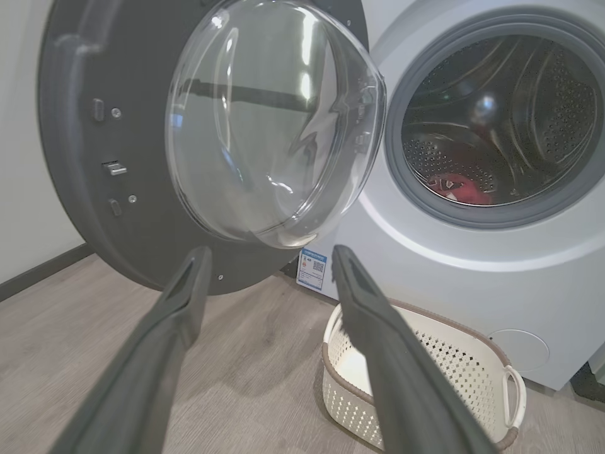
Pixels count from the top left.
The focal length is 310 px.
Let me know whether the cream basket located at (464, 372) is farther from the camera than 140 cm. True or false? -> False.
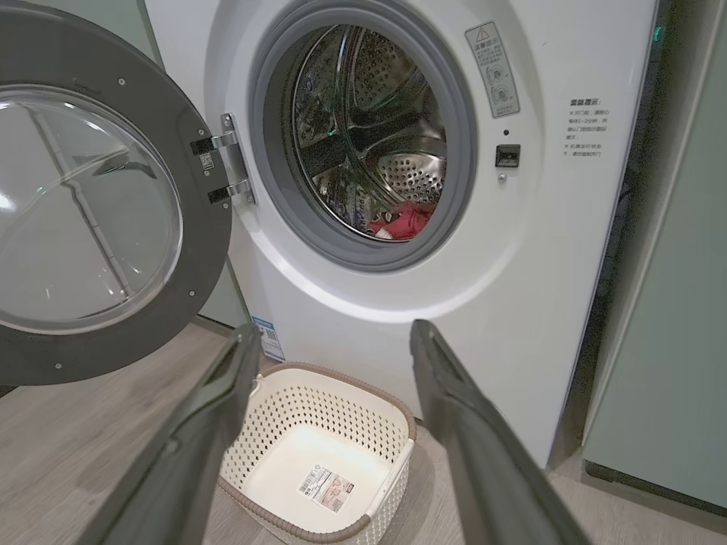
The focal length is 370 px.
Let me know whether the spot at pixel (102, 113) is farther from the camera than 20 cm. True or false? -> True.
